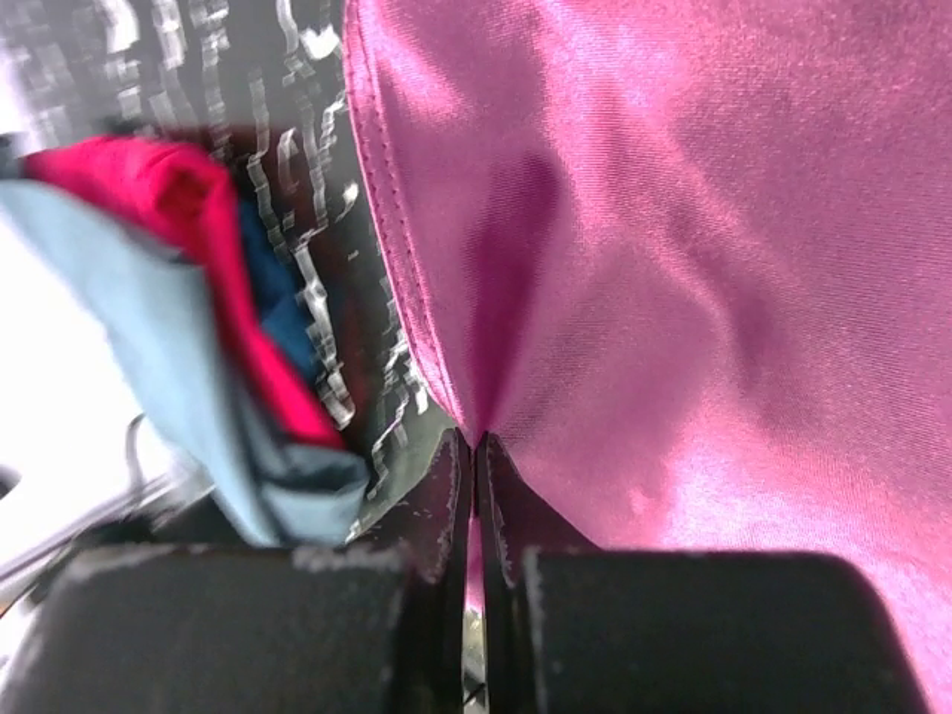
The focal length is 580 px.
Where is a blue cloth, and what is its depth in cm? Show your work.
Position in the image: (283, 316)
Edges: (239, 213), (312, 384)
Size in pixels = sqrt((312 - 239)**2 + (384 - 213)**2) = 186 px
Real size ~ 8.8 cm
Depth = focal length * real size / size in pixels = 580 * 8.8 / 186 = 27.4 cm
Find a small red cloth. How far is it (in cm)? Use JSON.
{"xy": [164, 186], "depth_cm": 23.9}
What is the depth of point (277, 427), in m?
0.292
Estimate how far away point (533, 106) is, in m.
0.124
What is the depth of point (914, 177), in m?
0.091
